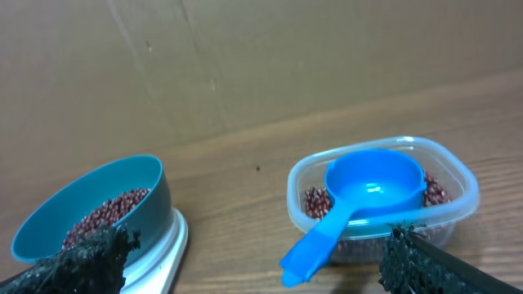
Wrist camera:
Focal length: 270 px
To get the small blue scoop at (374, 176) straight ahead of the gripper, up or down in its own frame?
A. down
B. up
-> A.
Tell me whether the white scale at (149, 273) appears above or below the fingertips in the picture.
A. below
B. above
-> A.
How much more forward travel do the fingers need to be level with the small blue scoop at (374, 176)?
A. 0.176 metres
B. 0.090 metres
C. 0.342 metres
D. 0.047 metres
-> A.
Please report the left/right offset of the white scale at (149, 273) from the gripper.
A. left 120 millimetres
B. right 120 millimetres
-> A.
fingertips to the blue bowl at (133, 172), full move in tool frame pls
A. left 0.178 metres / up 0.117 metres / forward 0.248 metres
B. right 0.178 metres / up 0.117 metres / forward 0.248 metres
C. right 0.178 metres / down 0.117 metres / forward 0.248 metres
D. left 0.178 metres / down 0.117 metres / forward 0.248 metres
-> D.
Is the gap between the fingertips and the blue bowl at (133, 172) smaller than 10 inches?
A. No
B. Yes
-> A.
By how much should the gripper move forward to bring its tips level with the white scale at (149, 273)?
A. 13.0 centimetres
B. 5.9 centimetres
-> A.
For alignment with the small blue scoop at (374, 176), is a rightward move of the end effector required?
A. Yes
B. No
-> A.
